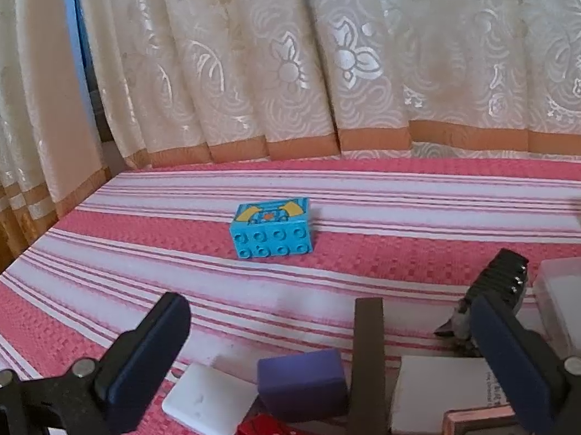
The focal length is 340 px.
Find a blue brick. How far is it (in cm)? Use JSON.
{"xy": [267, 229], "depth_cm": 26.2}
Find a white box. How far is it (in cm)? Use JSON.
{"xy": [208, 400], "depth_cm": 13.9}
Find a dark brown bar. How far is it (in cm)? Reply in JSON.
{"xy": [367, 407], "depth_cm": 12.8}
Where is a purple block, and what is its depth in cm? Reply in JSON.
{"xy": [300, 387], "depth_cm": 13.0}
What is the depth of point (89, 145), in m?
0.46
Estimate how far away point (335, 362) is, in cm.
13.8
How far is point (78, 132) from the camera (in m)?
0.43
